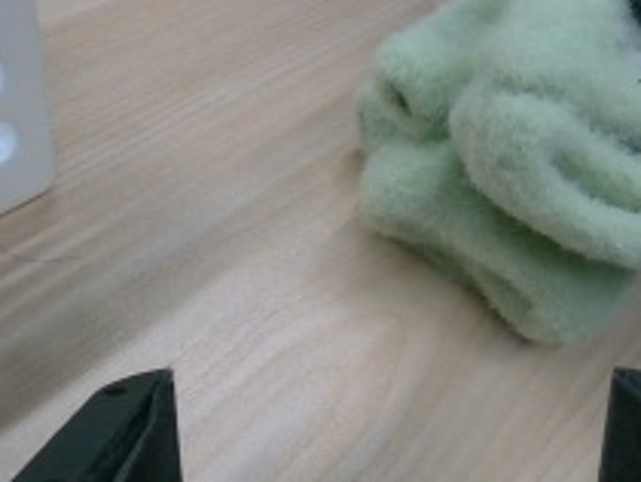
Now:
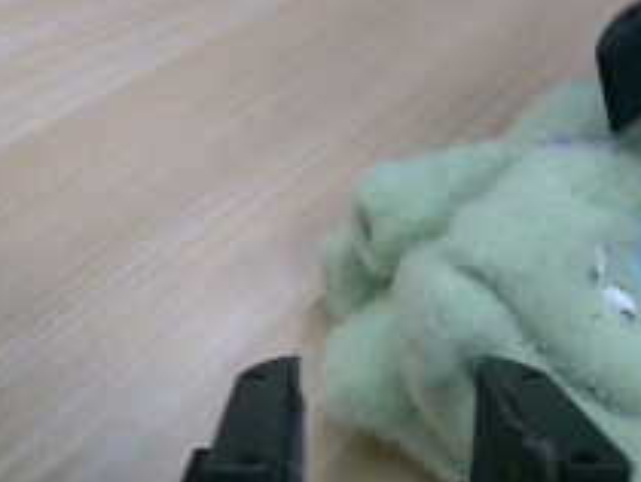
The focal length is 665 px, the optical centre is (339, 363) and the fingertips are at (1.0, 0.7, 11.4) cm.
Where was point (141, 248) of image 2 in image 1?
[207, 93]
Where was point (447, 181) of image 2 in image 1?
[450, 34]
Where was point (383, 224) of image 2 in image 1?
[416, 88]
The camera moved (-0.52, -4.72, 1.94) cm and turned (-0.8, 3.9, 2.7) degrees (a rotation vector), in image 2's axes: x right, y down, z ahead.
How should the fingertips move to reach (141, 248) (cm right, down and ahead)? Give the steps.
Same point in image 1: (207, 93)
Lens distortion: small
Corrected for the turn = (207, 93) rotated by (0.8, -3.9, -2.7) degrees = (145, 85)
Disparity in y = 85 - 248 = -163 px
Pixels from centre = 85 - 363 = -278 px
Depth = (focal length × move down - pixels from centre × move ahead) / disparity = (665 × (-4.72) - (-278) × 1.94) / (-163) = (-3138.8 - (-539.32)) / (-163) = -2599.48 / (-163) = 15.9 cm
Right of the camera = (x - centre x) × depth / focal length = (141 - 339) × 15.9 / 665 = -4.7 cm
Down from the camera = (y - centre y) × depth / focal length = (248 - 363) × 15.9 / 665 = -2.7 cm
Offset = (right, down, depth) - fingertips = (-4.7, -2.7, 15.9) - (1.0, 0.7, 11.4) = (-5.7, -3.4, 4.5) cm
Would the fingertips close on that exact spot? no
